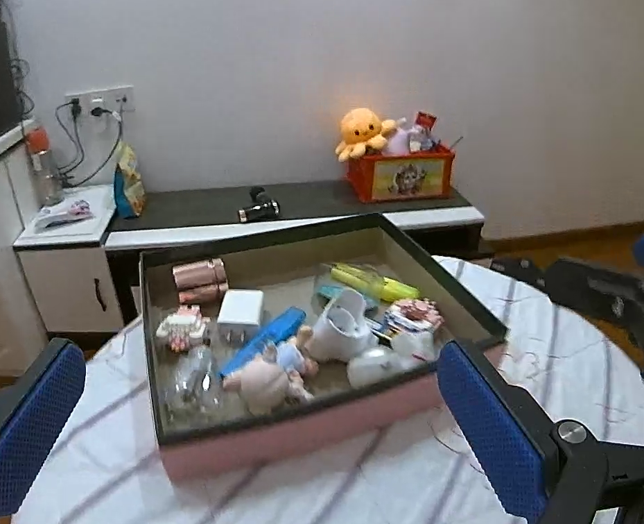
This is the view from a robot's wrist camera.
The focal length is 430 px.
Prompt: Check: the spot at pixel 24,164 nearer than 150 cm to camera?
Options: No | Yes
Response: Yes

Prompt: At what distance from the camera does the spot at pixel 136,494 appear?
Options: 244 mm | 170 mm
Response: 244 mm

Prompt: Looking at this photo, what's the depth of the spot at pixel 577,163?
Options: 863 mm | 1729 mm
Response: 1729 mm

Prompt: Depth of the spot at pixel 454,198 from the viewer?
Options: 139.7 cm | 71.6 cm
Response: 139.7 cm

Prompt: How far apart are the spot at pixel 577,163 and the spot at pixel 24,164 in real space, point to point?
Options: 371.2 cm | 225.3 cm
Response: 225.3 cm

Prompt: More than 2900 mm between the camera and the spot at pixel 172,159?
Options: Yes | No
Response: No

